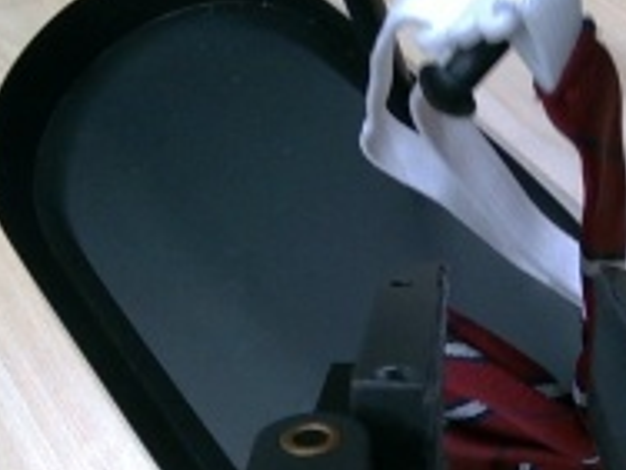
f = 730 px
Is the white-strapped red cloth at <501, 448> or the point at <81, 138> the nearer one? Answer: the white-strapped red cloth at <501, 448>
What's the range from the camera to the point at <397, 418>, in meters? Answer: approximately 0.074 m
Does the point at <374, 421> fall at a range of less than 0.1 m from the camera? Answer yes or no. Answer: yes
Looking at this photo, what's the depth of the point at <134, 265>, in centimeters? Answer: approximately 31.1 cm
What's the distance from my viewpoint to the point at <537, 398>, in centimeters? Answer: approximately 15.4 cm
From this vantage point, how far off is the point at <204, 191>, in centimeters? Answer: approximately 31.5 cm
